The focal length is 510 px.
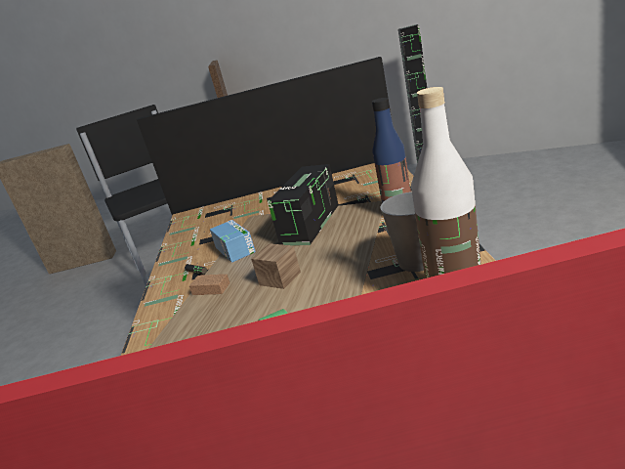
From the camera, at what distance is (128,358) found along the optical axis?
341mm

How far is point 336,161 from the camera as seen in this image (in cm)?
137.0

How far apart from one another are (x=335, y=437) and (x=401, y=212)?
0.534 m

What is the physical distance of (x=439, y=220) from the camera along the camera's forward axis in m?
0.638

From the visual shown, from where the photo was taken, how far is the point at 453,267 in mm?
664

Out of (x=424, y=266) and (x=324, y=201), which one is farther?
(x=324, y=201)

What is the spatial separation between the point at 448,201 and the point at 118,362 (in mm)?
428

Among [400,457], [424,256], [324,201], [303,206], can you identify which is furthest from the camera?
[324,201]

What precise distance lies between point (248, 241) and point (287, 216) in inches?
3.78

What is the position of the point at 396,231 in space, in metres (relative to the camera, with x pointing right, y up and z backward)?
(0.131, 0.005, -0.796)

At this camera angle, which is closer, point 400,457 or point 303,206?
point 400,457

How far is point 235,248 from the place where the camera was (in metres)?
1.000

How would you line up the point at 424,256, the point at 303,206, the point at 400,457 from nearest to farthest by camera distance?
the point at 400,457 < the point at 424,256 < the point at 303,206

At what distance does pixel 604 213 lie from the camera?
7.750 feet

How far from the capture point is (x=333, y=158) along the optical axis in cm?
136.6

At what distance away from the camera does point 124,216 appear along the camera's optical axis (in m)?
2.448

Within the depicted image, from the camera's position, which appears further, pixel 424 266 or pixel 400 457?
pixel 424 266

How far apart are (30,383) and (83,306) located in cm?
258.5

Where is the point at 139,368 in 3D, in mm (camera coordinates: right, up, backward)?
(-111, -86, -328)

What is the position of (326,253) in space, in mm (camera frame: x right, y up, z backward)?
(26, -35, -950)

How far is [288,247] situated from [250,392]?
0.544 metres

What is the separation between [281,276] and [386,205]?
20.9cm

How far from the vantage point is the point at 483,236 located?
95.11 inches
